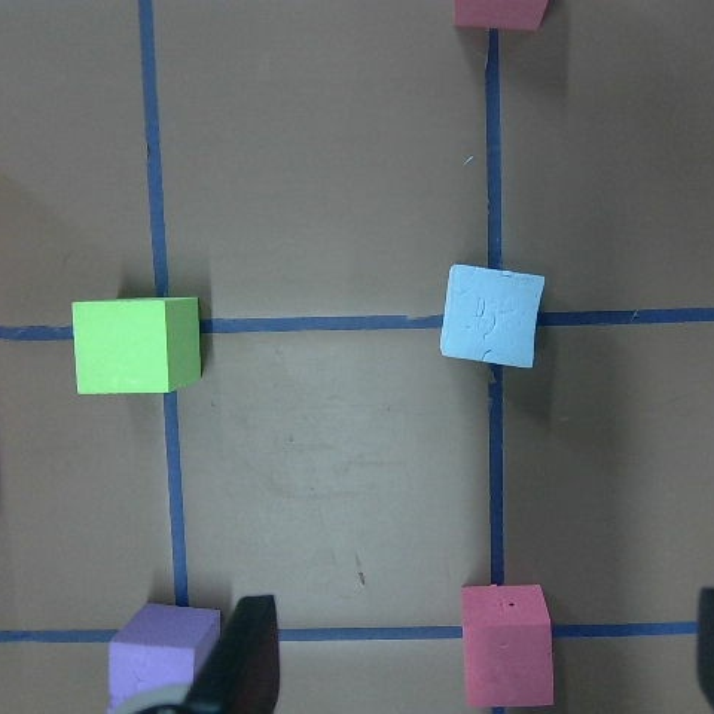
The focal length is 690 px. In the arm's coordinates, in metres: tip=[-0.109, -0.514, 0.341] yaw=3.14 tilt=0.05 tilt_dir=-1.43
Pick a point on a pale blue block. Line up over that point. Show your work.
Pale blue block: pixel (490, 320)
Spot straight below the gripper: (453, 406)
Gap right in the picture ≈ 0.023 m
Gap up in the picture ≈ 0.063 m
Picture right, in the arm's axes = (cos(yaw), sin(yaw)) = (cos(3.14), sin(3.14)) = (-1.000, 0.002)
Picture up, in the arm's axes = (-sin(yaw), cos(yaw)) = (-0.002, -1.000)
Move = gap right * picture right + gap up * picture up = 0.023 * (-1.000, 0.002) + 0.063 * (-0.002, -1.000) = (-0.023, -0.063) m
Goal = tip + move = (-0.109, -0.514) + (-0.023, -0.063) = (-0.132, -0.577) m
Distance to move = sqrt((-0.023)^2 + (-0.063)^2) = 0.067 m
Lined up before moving (within 0.02 m)? 0.067 >= 0.02, so no
